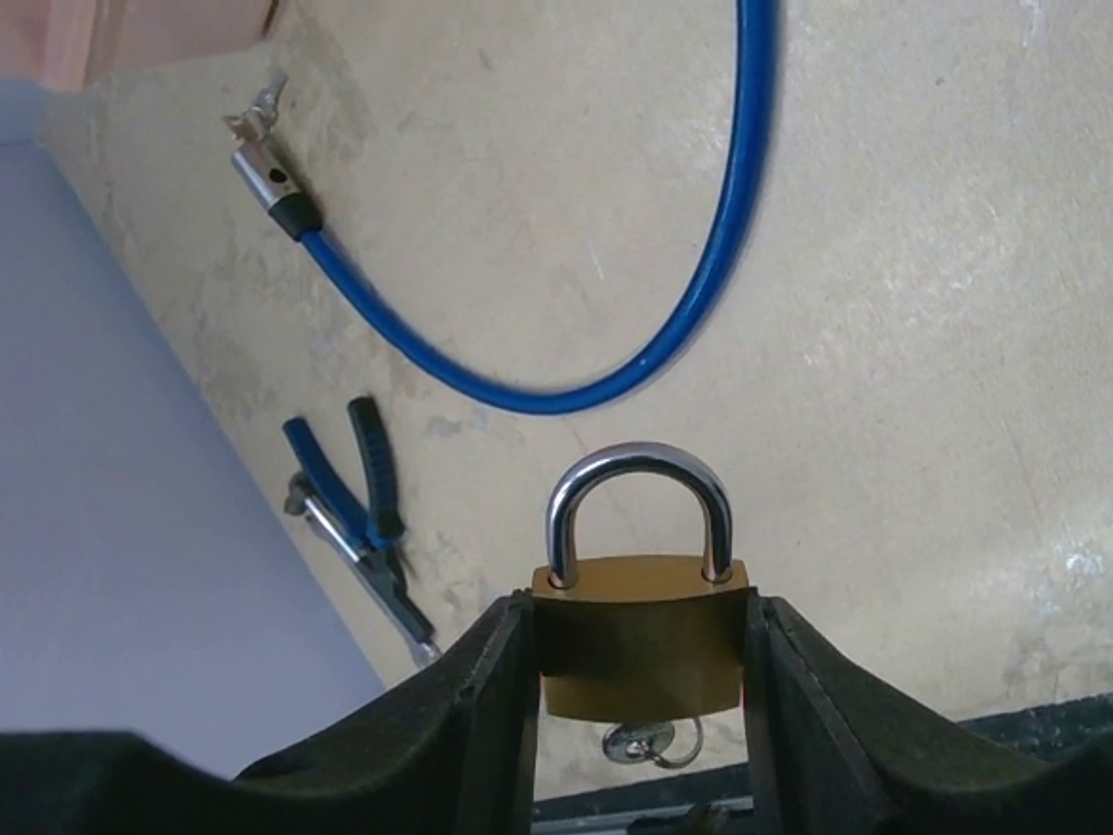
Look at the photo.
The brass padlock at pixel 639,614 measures 4.0 cm across.
